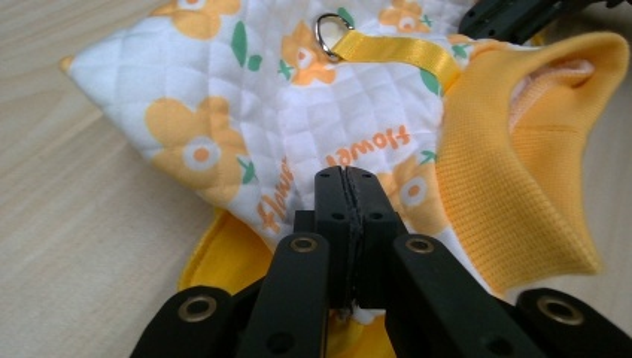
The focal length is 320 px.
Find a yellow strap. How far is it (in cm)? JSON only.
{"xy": [358, 48], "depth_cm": 13.2}
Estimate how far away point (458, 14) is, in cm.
17.4
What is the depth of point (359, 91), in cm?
11.1
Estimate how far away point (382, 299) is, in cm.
7.9
